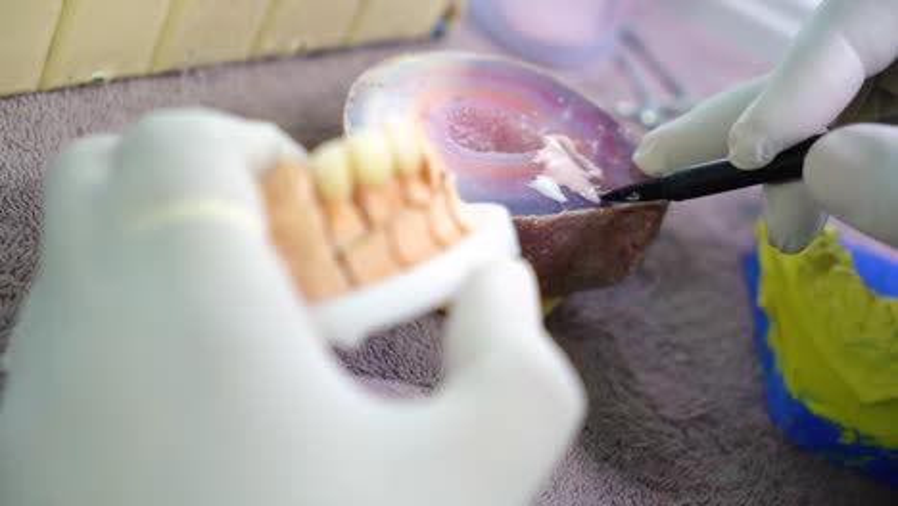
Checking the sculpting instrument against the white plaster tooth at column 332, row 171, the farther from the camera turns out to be the sculpting instrument.
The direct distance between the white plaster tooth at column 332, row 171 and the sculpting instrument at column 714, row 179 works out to 5.4 inches.
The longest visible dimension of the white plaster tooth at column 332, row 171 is 0.5 inches.
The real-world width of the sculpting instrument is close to 0.4 inches.
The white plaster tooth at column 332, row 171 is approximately 0.3 inches in width.
